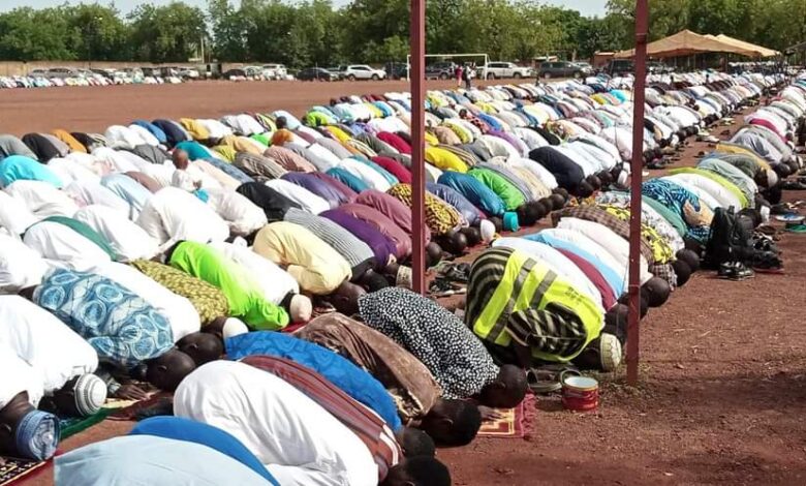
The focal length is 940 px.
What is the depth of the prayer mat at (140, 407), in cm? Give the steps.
Edges: (107, 418), (172, 407)
Physical span ≈ 39.8 cm
Apparent span = √((172 - 107)² + (418 - 407)²) = 66 px
Depth = focal length × physical span / apparent span = 940 × 39.8 / 66 = 566.8 cm
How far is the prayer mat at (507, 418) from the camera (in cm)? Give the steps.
Edges: (478, 435), (535, 404)
Physical span ≈ 37.4 cm
Apparent span = √((535 - 478)² + (435 - 404)²) = 65 px
Depth = focal length × physical span / apparent span = 940 × 37.4 / 65 = 540.9 cm
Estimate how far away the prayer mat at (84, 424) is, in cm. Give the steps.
Edges: (60, 424), (112, 412)
Physical span ≈ 30.0 cm
Apparent span = √((112 - 60)² + (424 - 412)²) = 53 px
Depth = focal length × physical span / apparent span = 940 × 30.0 / 53 = 532.1 cm
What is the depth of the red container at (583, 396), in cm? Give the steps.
Edges: (561, 393), (599, 393)
Physical span ≈ 22.9 cm
Apparent span = 599 - 561 = 38 px
Depth = focal length × physical span / apparent span = 940 × 22.9 / 38 = 566.5 cm
